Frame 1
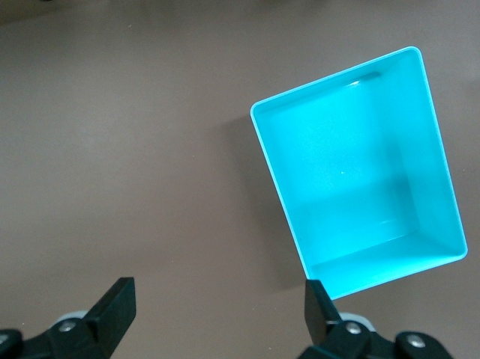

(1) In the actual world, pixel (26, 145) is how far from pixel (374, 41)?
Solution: 62.8 centimeters
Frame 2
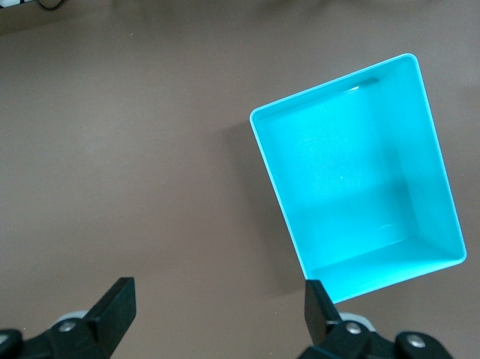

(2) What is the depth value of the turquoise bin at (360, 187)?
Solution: 51.8 centimeters
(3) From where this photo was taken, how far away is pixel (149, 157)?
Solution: 51.9 centimeters
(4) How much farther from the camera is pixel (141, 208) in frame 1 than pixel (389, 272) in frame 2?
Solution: 7.4 centimeters
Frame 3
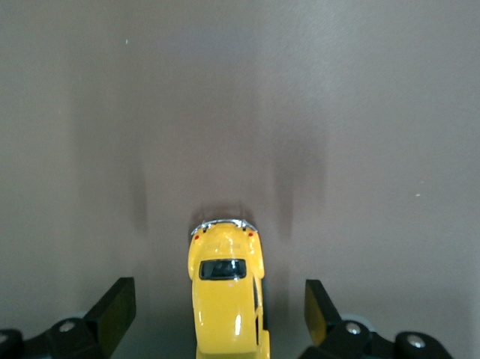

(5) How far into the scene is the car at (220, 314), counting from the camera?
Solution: 15.6 centimeters
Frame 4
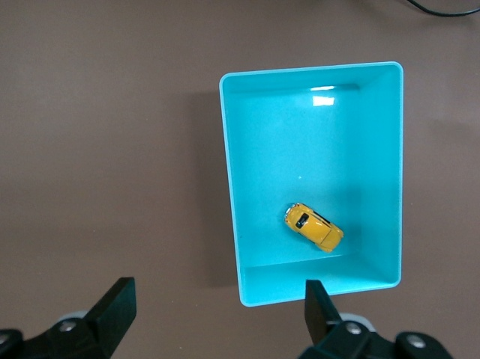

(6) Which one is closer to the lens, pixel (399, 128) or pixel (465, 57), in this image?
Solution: Pixel (399, 128)
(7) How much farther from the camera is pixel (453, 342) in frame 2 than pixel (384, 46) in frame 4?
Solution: 8.8 centimeters
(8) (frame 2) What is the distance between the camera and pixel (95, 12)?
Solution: 48.5 centimeters
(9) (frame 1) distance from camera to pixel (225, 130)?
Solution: 50.5 centimeters
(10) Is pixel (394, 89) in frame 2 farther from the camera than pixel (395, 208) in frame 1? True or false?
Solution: False
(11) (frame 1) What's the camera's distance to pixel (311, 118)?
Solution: 49.9 centimeters
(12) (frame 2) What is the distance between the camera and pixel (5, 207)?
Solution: 53.7 centimeters
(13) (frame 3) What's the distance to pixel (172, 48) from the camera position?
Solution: 17.4 centimeters
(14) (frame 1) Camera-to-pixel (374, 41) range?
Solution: 47.7 centimeters
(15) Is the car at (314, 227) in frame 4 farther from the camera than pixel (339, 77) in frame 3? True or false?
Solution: True
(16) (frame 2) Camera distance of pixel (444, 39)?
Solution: 47.9 centimeters
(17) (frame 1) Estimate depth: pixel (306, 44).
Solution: 48.0 centimeters
